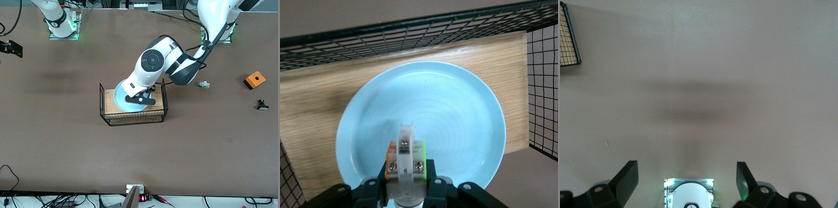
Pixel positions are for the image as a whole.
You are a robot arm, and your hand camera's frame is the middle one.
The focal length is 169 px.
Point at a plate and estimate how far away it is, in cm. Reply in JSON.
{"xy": [421, 130], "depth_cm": 19.8}
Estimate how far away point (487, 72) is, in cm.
20.1
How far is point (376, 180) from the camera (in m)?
0.120
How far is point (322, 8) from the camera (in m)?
0.292
